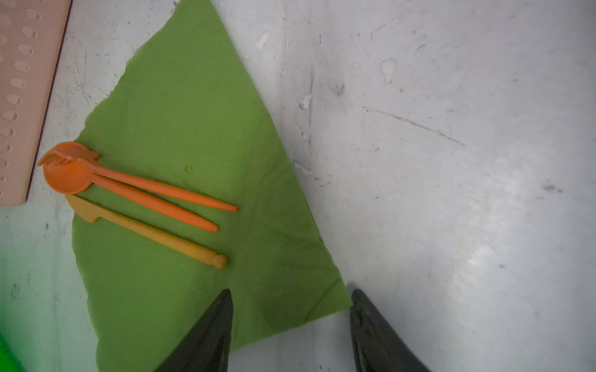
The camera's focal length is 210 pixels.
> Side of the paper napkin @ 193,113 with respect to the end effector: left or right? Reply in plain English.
With the gripper as reference, the paper napkin @ 193,113 sits to the left.
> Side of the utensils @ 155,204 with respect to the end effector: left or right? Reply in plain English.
With the gripper as reference, the utensils @ 155,204 sits to the left.
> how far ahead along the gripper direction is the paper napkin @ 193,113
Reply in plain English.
The approach-axis offset between the TCP and the paper napkin @ 193,113 is 8.1 centimetres.
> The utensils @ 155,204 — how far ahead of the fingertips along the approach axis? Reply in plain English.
Along the gripper's pointing direction, the utensils @ 155,204 lies ahead of the fingertips by 5.9 centimetres.
